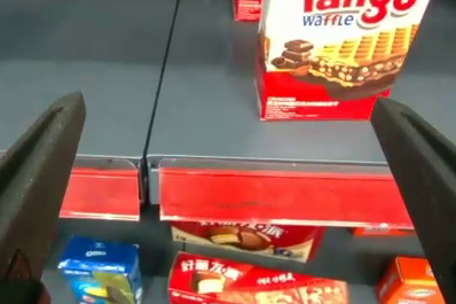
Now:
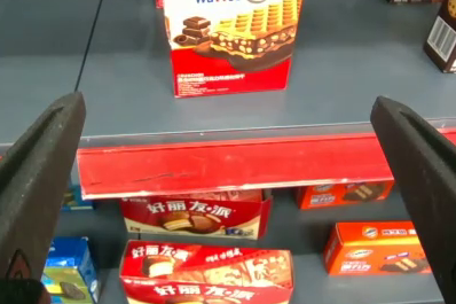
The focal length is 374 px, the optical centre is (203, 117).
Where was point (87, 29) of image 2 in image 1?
[164, 38]
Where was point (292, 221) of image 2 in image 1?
[345, 248]
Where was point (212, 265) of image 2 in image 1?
[264, 288]
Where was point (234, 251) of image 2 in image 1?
[287, 276]
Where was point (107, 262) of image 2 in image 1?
[151, 269]
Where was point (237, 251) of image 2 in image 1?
[290, 276]
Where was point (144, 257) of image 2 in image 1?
[194, 271]
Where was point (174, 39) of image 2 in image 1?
[272, 61]
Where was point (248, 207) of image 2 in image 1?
[301, 229]
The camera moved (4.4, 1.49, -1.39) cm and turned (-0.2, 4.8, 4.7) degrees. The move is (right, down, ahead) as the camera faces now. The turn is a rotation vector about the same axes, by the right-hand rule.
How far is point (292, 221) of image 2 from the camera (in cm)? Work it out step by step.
In image 1: (345, 248)
Lens distortion: small
Corrected for the turn = (345, 248) rotated by (0.2, -4.8, -4.7) degrees = (320, 232)
Disparity in x = 320 - 292 = 28 px
Pixels from centre = 320 - 203 = 117 px
Depth = (focal length * move right - pixels from centre * move ahead) / disparity = (374 * 4.4 - 117 * (-1.39)) / 28 = (1645.6 - (-162.63)) / 28 = 1808.23 / 28 = 64.6 cm
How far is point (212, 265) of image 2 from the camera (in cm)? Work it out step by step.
In image 1: (264, 288)
Lens distortion: small
Corrected for the turn = (264, 288) rotated by (0.2, -4.8, -4.7) degrees = (246, 280)
Disparity in x = 246 - 212 = 34 px
Pixels from centre = 246 - 203 = 43 px
Depth = (focal length * move right - pixels from centre * move ahead) / disparity = (374 * 4.4 - 43 * (-1.39)) / 34 = (1645.6 - (-59.77)) / 34 = 1705.37 / 34 = 50.2 cm
